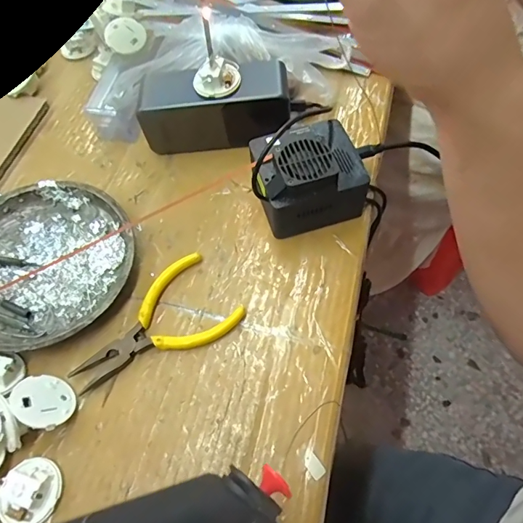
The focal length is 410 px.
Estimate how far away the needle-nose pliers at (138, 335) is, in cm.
30.1
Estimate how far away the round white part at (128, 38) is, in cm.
40.5
